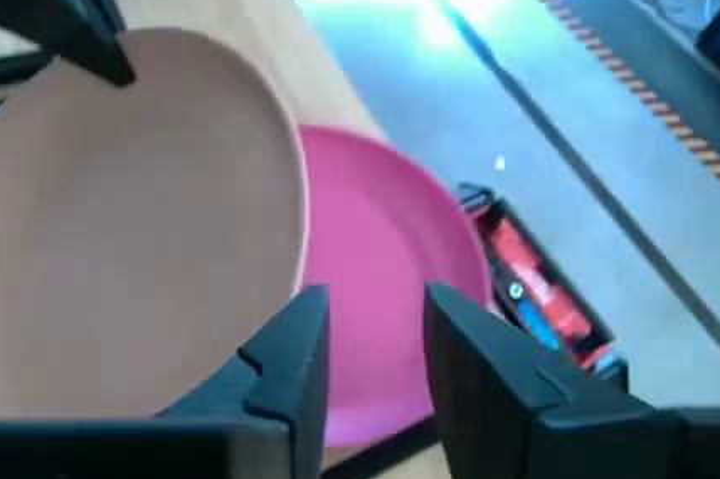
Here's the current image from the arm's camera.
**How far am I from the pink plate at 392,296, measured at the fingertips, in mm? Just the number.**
223

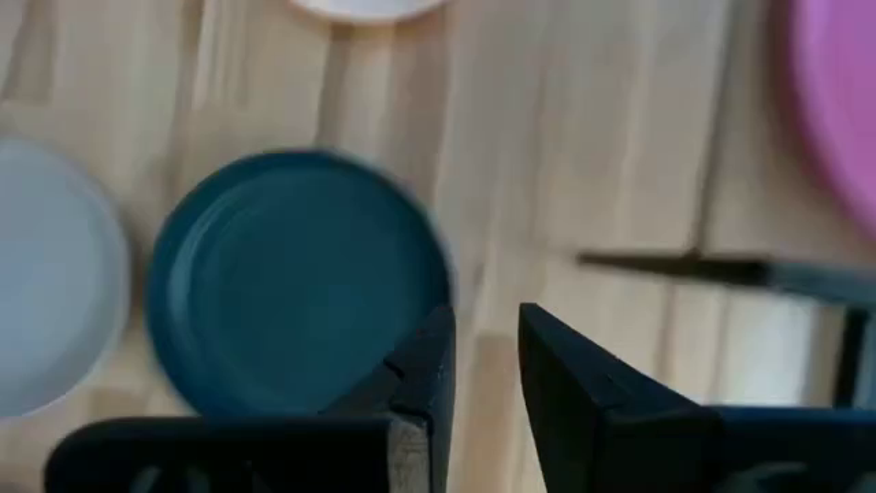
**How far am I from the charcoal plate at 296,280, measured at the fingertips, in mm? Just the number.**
228

